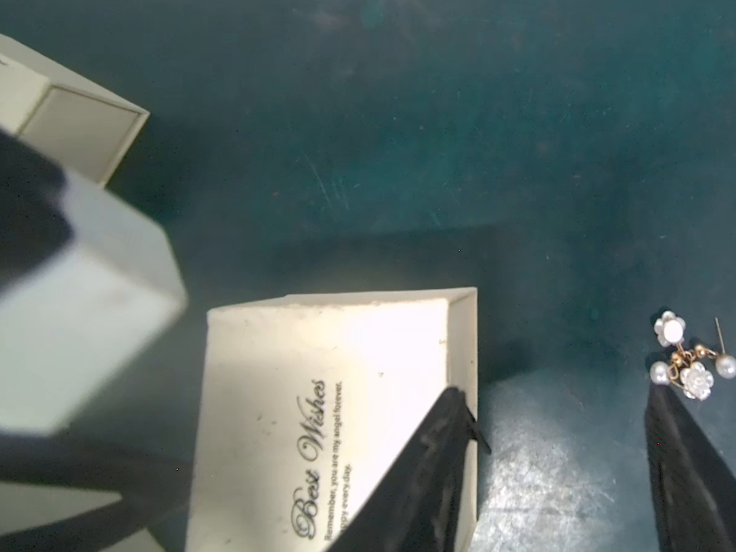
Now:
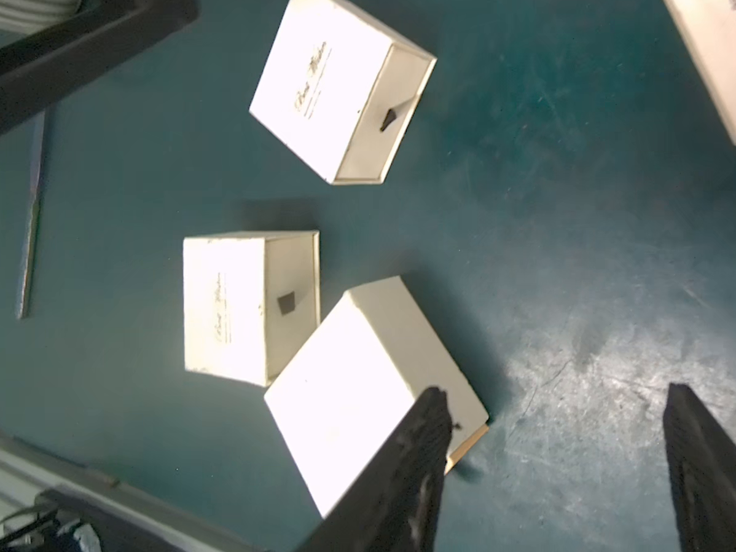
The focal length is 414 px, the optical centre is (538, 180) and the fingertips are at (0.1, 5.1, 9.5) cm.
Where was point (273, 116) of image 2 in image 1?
out of view
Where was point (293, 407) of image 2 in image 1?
out of view
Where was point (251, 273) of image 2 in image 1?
out of view
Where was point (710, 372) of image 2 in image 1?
[511, 469]
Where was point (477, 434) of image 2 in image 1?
out of view
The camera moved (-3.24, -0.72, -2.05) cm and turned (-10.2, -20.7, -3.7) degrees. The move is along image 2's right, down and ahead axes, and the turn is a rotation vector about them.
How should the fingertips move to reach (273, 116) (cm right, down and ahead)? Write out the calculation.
Match in image 1: out of view, so can't triangulate
Depth by eye ~ 23.7 cm
Right of the camera ~ -15.2 cm
Down from the camera ~ -3.4 cm
Offset = (right, down, depth) - fingertips = (-15.2, -3.4, 23.7) - (0.1, 5.1, 9.5) = (-15.3, -8.5, 14.2) cm
Between the fingers? no
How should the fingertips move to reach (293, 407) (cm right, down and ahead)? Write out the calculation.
Match in image 1: out of view, so can't triangulate
Depth by eye ~ 22.7 cm
Right of the camera ~ -13.5 cm
Down from the camera ~ 11.6 cm
Offset = (right, down, depth) - fingertips = (-13.5, 11.6, 22.7) - (0.1, 5.1, 9.5) = (-13.6, 6.5, 13.2) cm
Between the fingers? no
